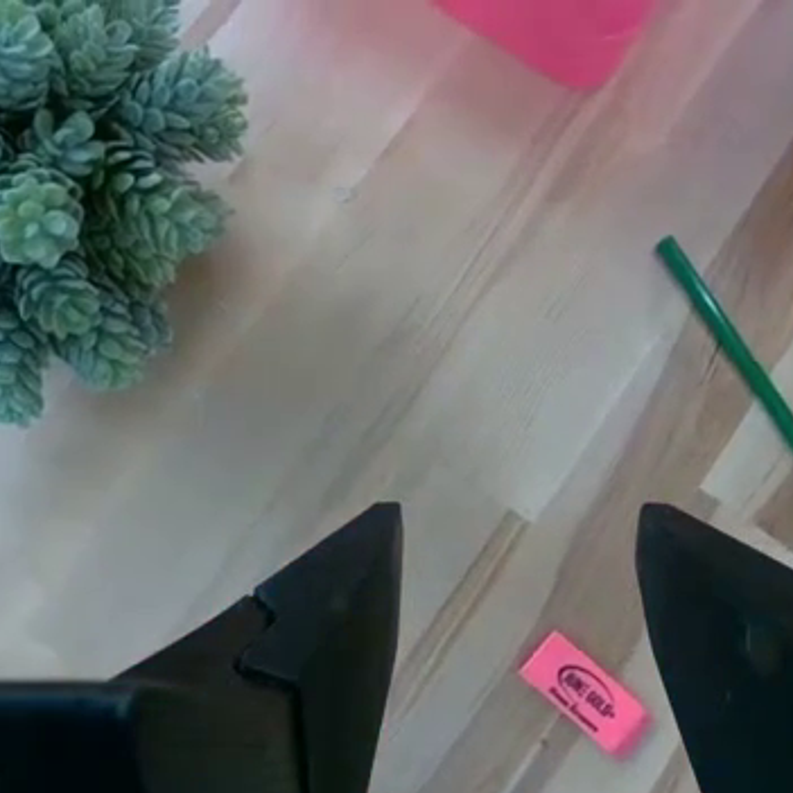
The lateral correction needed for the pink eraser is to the right.
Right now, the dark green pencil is 20.6 centimetres from the gripper tips.
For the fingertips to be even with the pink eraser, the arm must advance 11.9 centimetres.
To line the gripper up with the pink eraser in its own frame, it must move 13.1 centimetres down.
